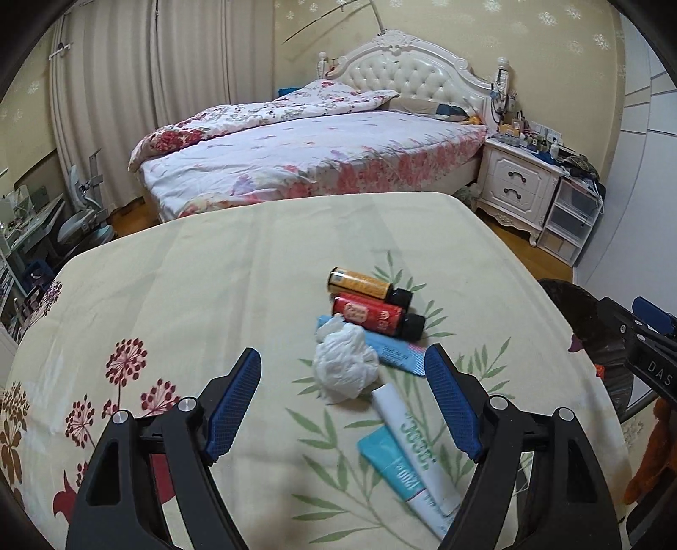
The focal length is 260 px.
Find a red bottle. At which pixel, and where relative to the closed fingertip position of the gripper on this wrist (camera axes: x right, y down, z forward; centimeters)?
(368, 314), offset (1.9, -1.3, 5.9)

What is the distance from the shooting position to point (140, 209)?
1873 mm

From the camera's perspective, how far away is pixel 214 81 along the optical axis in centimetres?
178.2

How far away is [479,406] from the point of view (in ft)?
0.234

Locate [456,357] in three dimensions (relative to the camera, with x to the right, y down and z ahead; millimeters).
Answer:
(88, 56, 181)

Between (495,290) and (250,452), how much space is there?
0.254 meters

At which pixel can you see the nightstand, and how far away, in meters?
[518,186], 1.240 meters

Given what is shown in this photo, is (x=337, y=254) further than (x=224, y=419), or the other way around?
(x=337, y=254)

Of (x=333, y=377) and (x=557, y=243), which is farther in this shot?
(x=557, y=243)

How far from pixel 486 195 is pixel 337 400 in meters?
1.712

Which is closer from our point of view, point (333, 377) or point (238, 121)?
point (333, 377)

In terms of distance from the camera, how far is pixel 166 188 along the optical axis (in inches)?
22.06

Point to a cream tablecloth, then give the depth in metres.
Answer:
(237, 270), 0.255 metres

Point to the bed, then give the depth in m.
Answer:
(321, 165), 0.560 m

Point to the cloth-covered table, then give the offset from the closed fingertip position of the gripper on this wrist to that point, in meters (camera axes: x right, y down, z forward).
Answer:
[211, 275], offset (-0.138, -0.044, 0.119)

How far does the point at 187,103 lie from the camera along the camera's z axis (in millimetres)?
1730

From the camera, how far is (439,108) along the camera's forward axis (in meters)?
1.309

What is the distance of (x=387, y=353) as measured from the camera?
0.179 meters

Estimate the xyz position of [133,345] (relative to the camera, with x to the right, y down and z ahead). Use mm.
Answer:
(-198, 58, 182)

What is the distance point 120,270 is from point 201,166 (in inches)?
16.30

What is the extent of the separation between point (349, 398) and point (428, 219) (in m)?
0.254

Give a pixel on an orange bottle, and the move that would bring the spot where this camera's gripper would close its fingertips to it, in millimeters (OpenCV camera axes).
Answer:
(359, 284), offset (14, -34, 80)

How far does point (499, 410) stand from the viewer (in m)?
0.065
